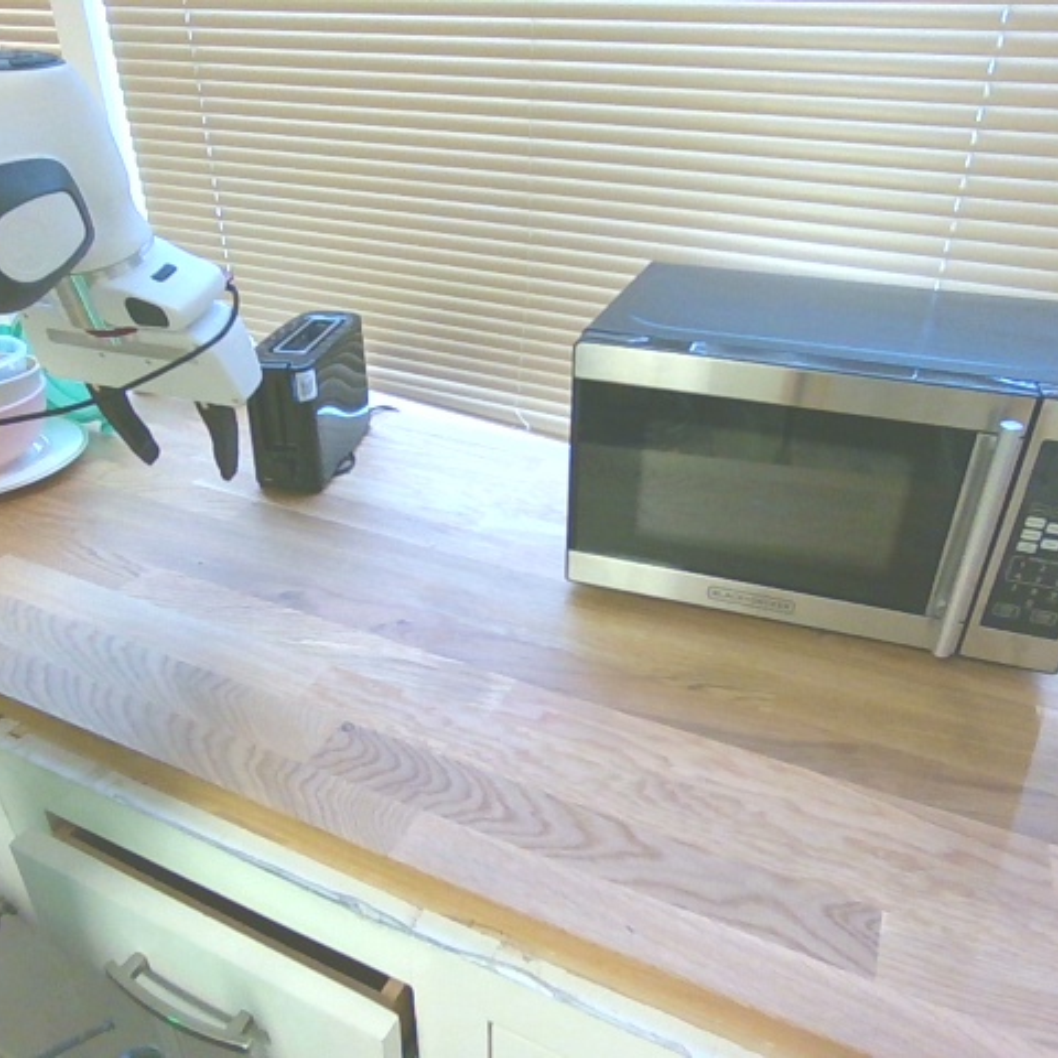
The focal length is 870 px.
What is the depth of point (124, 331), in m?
0.661
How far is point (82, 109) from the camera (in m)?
0.565
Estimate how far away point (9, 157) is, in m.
0.526
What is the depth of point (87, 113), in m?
0.568
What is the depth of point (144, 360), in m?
0.687
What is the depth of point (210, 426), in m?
0.729
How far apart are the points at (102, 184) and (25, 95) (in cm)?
6.6
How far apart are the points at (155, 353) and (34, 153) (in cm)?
17.2
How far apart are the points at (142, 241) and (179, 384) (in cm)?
11.2
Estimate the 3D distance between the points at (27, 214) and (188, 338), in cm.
13.5
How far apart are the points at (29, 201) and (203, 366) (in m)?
0.169
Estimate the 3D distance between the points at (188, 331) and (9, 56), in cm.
19.1
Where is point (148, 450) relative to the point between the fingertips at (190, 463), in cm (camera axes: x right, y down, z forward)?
-3.9, -1.2, 0.1
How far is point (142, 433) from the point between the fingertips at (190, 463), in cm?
4.9
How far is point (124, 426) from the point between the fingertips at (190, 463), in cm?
6.3
